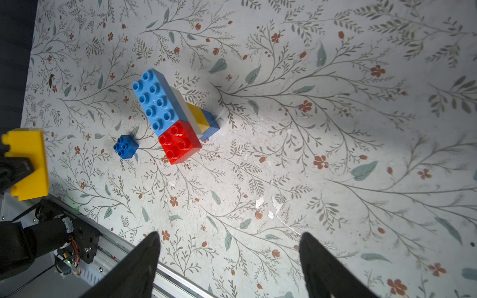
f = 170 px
1. Nudging the yellow brick @ (35, 186) sideways with fingers on its left side in the camera's view: away from the gripper or toward the gripper?
toward the gripper
2. For 'the gripper does not have the yellow brick @ (35, 186) on its ___ side' to be accurate in the camera view, which word goes in the blank, left or right?
right
